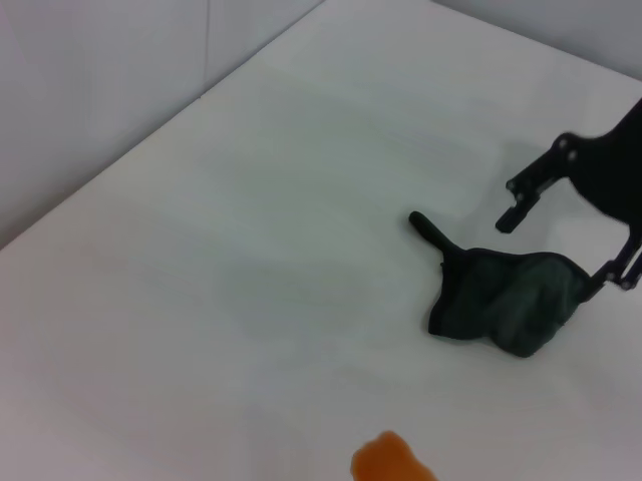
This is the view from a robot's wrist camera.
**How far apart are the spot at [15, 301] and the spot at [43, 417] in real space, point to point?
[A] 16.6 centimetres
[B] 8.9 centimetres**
B

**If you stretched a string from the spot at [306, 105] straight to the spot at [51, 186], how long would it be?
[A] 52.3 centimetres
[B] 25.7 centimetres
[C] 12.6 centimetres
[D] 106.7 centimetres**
B

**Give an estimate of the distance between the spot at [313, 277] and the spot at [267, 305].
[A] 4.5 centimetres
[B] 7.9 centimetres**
A

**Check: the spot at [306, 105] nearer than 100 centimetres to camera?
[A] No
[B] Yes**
B

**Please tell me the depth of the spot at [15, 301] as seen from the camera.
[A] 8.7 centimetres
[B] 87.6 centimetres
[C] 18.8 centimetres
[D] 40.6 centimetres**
D

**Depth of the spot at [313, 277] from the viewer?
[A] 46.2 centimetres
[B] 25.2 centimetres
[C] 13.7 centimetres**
A

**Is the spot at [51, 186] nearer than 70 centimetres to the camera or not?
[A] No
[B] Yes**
B

